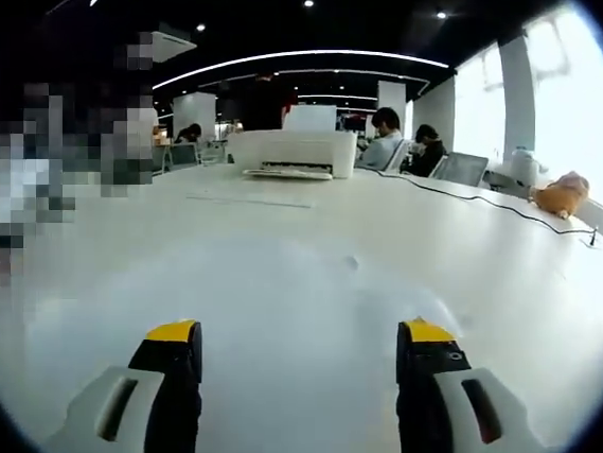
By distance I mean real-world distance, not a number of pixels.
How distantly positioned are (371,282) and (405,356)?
117mm

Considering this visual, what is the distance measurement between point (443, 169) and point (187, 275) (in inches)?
65.70

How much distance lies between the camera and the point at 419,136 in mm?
2060

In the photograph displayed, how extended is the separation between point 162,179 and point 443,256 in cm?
87.4

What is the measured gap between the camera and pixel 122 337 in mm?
107

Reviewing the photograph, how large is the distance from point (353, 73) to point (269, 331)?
224.45 inches

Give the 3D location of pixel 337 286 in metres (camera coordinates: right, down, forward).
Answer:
(0.031, 0.052, 0.187)

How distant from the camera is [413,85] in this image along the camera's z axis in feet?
14.03

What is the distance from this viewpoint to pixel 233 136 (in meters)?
0.67

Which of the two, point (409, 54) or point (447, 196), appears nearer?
point (447, 196)

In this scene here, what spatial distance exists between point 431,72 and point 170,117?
650.4 cm

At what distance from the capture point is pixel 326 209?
391 mm

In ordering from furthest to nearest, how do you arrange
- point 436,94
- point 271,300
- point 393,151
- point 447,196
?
1. point 436,94
2. point 393,151
3. point 447,196
4. point 271,300

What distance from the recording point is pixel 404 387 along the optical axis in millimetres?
63

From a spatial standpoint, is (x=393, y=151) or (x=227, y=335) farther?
(x=393, y=151)

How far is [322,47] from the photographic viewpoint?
301.9 cm

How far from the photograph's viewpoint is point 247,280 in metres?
0.19

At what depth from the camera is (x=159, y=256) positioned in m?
0.22

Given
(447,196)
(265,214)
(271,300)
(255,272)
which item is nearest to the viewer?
(271,300)

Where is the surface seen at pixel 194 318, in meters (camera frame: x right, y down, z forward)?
(-0.079, 0.069, 0.142)

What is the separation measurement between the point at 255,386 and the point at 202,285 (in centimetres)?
11.1

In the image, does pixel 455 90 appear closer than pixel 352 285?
No

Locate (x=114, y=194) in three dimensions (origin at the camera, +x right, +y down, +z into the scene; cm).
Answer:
(-60.0, -10.1, 52.8)
